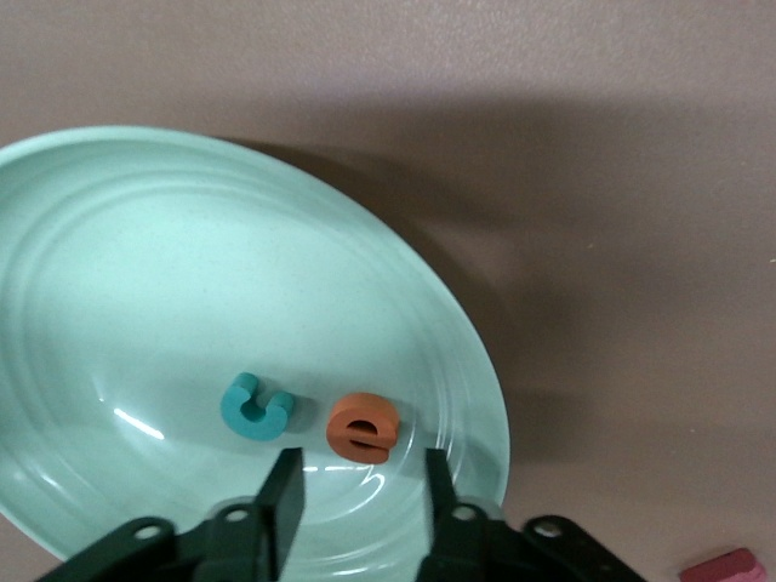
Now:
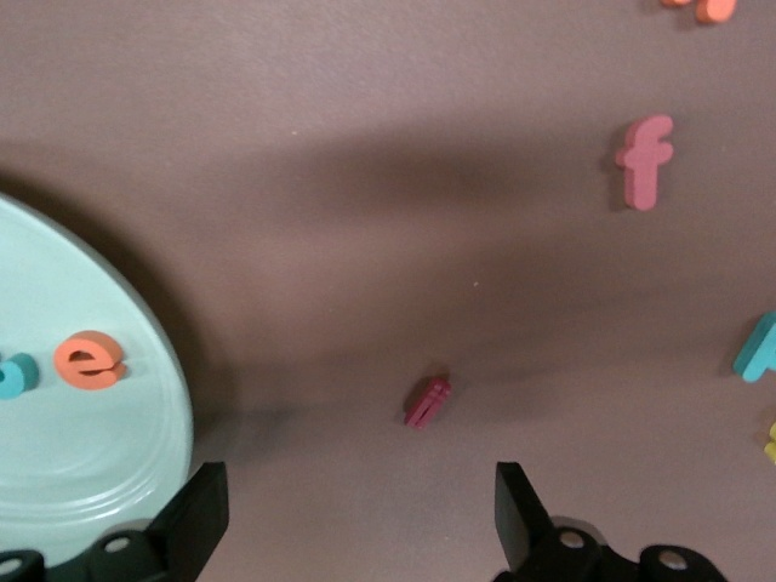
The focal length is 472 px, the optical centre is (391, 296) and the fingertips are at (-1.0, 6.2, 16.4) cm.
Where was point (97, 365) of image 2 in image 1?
[374, 441]
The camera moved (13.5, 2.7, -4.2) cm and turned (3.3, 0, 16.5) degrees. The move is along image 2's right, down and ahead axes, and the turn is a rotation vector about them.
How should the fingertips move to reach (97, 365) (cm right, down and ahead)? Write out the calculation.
Same point in image 1: (374, 441)
Lens distortion: small
Without the rotation = (374, 441) rotated by (-3.3, 0, -16.5) degrees = (420, 470)
Disparity in x = 420 - 97 = 323 px
Pixels from centre = 420 - 391 = 29 px
Depth = (focal length * move right - pixels from centre * move ahead) / disparity = (472 * 13.5 - 29 * (-4.2)) / 323 = (6372 - (-121.8)) / 323 = 6493.8 / 323 = 20.1 cm
Right of the camera ≈ -12.7 cm
Down from the camera ≈ 3.0 cm
Offset = (right, down, depth) - fingertips = (-12.7, 3.0, 20.1) - (-1.0, 6.2, 16.4) = (-11.7, -3.2, 3.7) cm
Would the fingertips close on that exact spot? no
